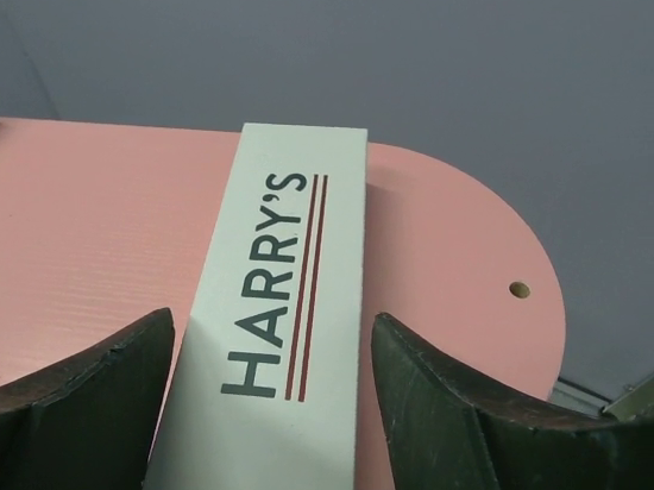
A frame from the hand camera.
How far to the side of the end effector does the box at (x=251, y=458) lie, in cm? 0.3 cm to the left.
